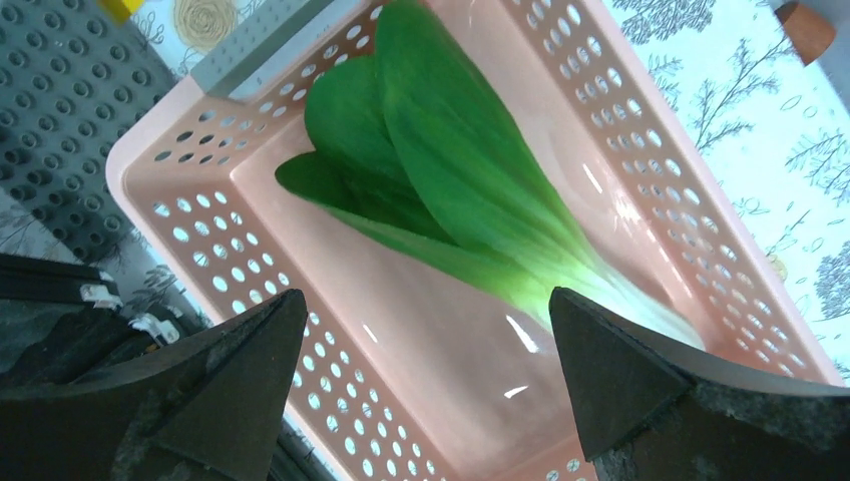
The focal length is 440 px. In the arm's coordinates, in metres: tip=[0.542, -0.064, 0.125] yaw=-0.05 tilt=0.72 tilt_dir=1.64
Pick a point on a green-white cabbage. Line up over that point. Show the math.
Green-white cabbage: at (451, 191)
Where the gripper would land: (447, 244)
Offset right in the picture ≈ 0.006 m
Offset up in the picture ≈ 0.034 m
Picture right, in the arm's axes = (cos(yaw), sin(yaw)) = (cos(-0.05), sin(-0.05)) = (0.999, -0.050)
Picture up, in the arm's axes = (-sin(yaw), cos(yaw)) = (0.050, 0.999)
Move = offset right · picture right + offset up · picture up = 0.006 · (0.999, -0.050) + 0.034 · (0.050, 0.999) = (0.008, 0.034) m
New position = tip + move = (0.542, -0.064) + (0.008, 0.034) = (0.550, -0.030) m
Distance to move = √(0.008² + 0.034²) = 0.035 m
Lined up before the move (within 0.02 m)? 0.035 ≥ 0.02, so no
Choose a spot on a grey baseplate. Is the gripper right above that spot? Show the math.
Grey baseplate: at (70, 111)
Where the gripper would land: (447, 244)
Offset right in the picture ≈ -0.219 m
Offset up in the picture ≈ 0.079 m
Picture right, in the arm's axes = (cos(yaw), sin(yaw)) = (cos(-0.05), sin(-0.05)) = (0.999, -0.050)
Picture up, in the arm's axes = (-sin(yaw), cos(yaw)) = (0.050, 0.999)
Move = offset right · picture right + offset up · picture up = -0.219 · (0.999, -0.050) + 0.079 · (0.050, 0.999) = (-0.215, 0.090) m
New position = tip + move = (0.542, -0.064) + (-0.215, 0.090) = (0.327, 0.026) m
Distance to move = √((-0.215)² + 0.090²) = 0.233 m
Lined up (within 0.02 m)? 0.233 ≥ 0.02, so no
